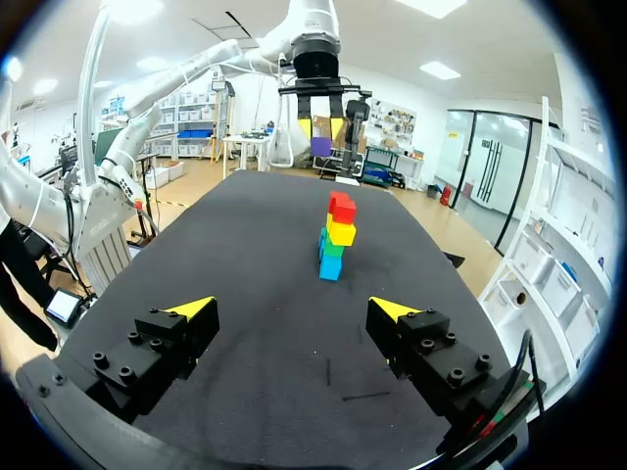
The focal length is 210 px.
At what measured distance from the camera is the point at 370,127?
13.231ft

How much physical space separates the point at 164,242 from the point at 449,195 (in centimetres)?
502.5

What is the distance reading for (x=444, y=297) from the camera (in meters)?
0.308

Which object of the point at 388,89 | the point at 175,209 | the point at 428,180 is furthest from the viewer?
the point at 428,180

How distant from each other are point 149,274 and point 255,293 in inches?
7.10

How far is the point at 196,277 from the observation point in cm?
28.6

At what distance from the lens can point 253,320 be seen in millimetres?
240

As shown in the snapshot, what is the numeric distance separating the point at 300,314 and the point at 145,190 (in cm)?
157.2

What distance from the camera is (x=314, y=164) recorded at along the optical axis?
391.7cm

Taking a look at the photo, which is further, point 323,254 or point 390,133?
point 390,133

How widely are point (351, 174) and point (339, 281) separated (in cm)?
268.2

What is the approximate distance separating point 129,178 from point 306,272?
59.0 centimetres

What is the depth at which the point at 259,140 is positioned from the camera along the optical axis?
7.633 feet

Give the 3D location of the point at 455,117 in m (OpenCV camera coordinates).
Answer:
(3.713, -2.640, 3.386)

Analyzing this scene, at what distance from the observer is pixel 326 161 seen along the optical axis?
3791mm

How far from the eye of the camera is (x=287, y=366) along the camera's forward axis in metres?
0.190

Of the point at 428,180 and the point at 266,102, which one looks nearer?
the point at 266,102

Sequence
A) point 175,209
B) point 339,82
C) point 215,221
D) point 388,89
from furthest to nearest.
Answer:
point 388,89 → point 175,209 → point 215,221 → point 339,82

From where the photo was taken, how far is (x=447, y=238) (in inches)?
93.35

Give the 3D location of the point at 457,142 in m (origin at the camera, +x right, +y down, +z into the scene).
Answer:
(3.634, -1.984, 3.466)

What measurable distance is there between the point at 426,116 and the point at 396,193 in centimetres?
223.7

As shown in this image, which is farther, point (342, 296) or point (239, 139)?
point (239, 139)

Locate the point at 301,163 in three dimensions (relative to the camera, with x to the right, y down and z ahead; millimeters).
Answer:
(26, -1363, 4205)
